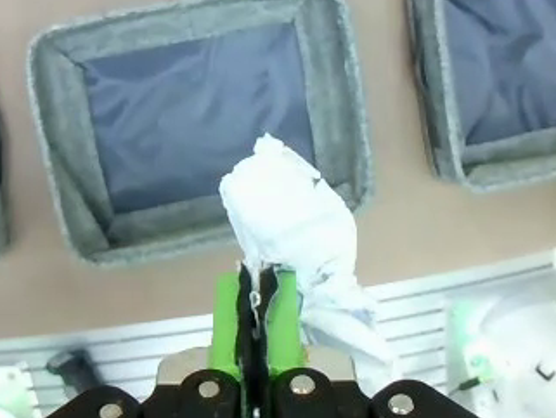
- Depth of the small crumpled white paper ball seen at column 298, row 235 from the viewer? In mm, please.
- 144 mm
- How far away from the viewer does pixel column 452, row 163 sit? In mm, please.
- 574 mm
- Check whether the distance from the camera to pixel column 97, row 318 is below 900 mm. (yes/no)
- yes
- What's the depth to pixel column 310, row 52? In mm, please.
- 599 mm
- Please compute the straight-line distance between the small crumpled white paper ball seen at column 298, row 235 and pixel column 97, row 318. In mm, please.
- 550 mm
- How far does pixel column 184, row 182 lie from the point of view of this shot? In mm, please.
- 617 mm
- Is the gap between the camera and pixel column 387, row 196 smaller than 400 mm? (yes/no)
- no
